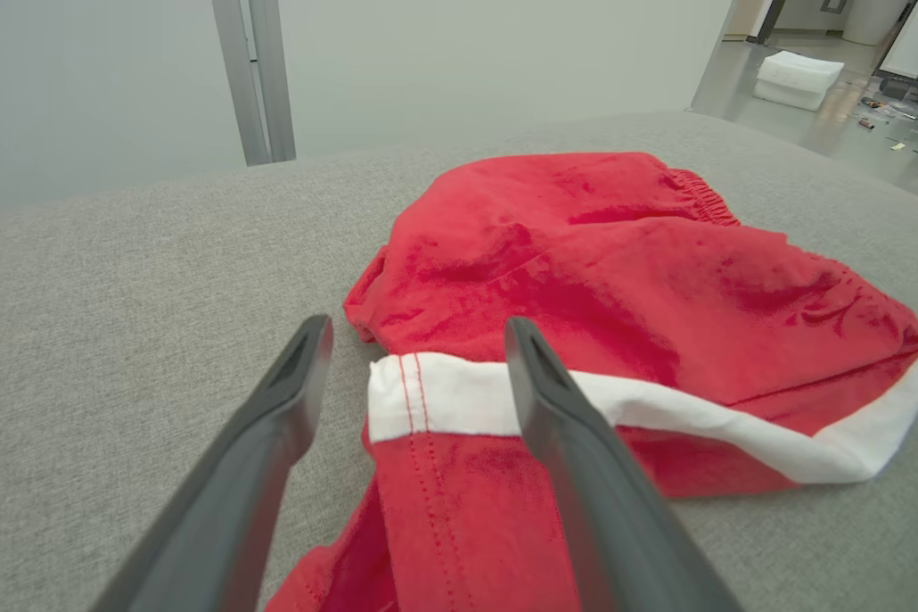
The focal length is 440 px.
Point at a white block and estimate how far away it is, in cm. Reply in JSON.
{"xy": [799, 79], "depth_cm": 200.9}
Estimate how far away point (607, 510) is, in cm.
6.2
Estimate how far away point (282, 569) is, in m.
0.14
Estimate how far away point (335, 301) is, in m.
0.23
